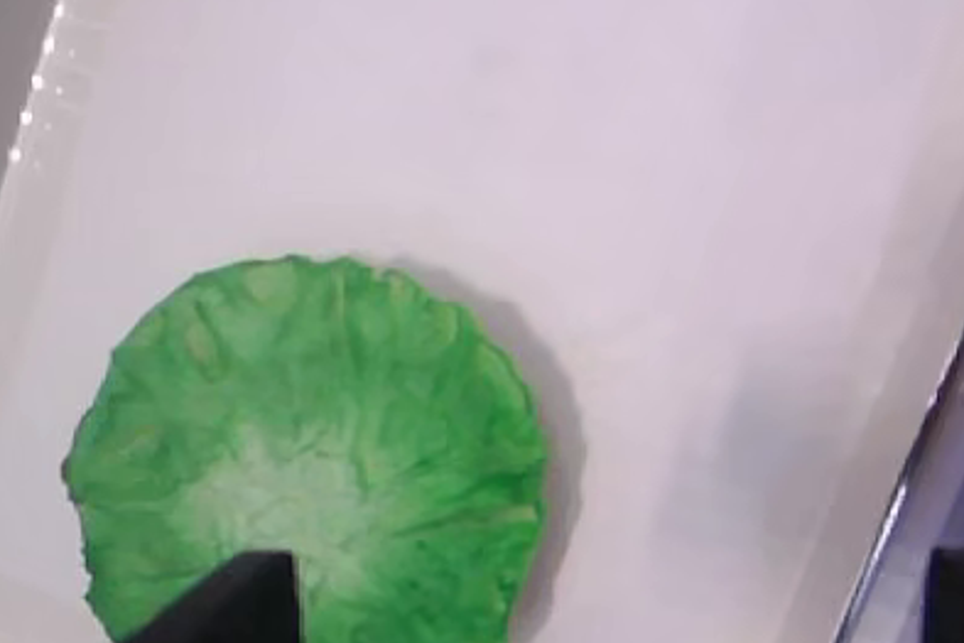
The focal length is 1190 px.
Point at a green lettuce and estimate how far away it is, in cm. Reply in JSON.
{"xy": [315, 408], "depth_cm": 29.1}
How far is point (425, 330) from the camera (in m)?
0.283
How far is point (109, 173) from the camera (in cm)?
31.1
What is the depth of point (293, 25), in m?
0.302
